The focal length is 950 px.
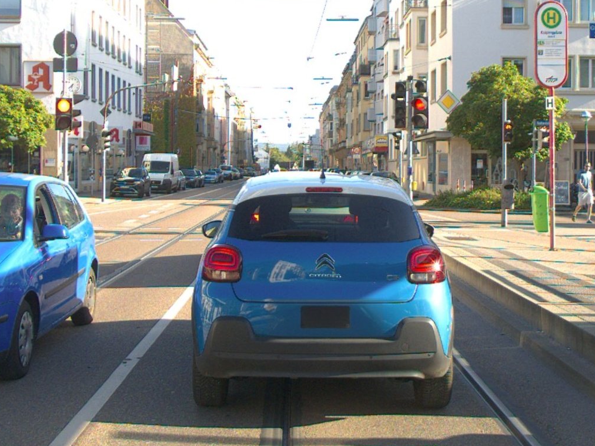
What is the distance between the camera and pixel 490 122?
38.4 m

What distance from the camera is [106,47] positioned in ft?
198

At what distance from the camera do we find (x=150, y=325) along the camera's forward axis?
942cm

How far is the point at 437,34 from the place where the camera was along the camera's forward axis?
173ft

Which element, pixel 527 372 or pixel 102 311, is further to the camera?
pixel 102 311

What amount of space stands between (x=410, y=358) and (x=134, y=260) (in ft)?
36.6

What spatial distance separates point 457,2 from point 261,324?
146 ft

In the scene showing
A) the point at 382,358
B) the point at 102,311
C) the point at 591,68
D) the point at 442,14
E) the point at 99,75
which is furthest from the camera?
the point at 99,75

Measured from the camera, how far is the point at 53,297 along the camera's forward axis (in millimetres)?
7707

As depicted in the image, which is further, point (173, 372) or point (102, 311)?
point (102, 311)

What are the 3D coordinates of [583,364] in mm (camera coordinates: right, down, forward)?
(2079, 978, 6911)

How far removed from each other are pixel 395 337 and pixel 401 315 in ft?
0.43

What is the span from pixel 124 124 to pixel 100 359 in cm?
6075

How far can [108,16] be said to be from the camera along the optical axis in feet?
199

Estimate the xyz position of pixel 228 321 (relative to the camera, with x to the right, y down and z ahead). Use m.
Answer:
(-0.42, 0.56, 5.81)

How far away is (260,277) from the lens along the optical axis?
230 inches

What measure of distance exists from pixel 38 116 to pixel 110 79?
71.7 ft

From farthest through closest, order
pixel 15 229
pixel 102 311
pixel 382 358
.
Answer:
1. pixel 102 311
2. pixel 15 229
3. pixel 382 358

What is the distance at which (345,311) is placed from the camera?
5.81 m

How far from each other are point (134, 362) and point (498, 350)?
310 cm

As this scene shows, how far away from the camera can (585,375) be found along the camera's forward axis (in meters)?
6.70

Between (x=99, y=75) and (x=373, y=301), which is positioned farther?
(x=99, y=75)

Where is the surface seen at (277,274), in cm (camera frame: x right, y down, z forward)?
(-12, 30, 583)
